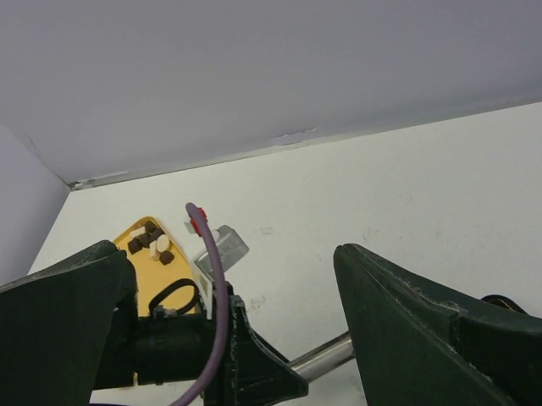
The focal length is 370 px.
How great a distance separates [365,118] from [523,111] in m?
0.264

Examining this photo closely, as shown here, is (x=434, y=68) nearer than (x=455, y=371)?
No

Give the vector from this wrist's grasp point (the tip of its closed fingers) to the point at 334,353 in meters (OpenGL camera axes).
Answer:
(0.077, -0.123, -0.204)

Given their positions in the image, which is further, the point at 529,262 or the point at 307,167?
the point at 307,167

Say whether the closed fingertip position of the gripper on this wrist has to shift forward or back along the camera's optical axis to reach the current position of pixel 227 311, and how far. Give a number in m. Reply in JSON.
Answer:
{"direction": "forward", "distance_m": 0.146}

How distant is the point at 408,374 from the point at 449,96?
0.738 metres

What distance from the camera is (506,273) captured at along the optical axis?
1.680 feet

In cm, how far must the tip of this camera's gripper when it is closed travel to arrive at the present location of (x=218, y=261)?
14.6

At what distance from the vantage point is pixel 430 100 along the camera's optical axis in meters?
0.731

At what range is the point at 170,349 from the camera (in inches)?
11.52

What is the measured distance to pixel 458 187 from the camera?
0.618m

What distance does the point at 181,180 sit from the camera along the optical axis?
2.794 ft

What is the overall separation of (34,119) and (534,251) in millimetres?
1008

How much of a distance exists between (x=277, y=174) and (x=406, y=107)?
285mm

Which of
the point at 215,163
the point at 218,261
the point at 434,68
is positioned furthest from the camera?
the point at 215,163

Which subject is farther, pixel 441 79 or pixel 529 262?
pixel 441 79

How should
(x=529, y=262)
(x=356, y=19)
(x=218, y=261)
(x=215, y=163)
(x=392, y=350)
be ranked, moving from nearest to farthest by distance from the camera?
(x=392, y=350), (x=218, y=261), (x=529, y=262), (x=356, y=19), (x=215, y=163)

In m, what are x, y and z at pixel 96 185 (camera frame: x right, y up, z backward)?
(-0.484, 0.048, -0.978)

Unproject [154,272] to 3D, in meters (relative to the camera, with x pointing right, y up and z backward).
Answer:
(-0.226, -0.136, -0.694)

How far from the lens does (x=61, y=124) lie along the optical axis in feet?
2.757

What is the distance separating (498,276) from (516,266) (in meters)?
0.027

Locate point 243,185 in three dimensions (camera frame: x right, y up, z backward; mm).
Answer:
(-60, 37, -775)

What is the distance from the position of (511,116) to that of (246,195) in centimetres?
49.3

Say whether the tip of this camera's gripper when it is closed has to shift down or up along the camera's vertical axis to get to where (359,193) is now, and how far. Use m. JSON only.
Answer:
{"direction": "up", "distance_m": 0.035}

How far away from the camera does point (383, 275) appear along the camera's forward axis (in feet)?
0.358

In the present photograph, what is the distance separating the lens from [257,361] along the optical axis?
316mm

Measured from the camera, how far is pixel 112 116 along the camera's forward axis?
0.809m
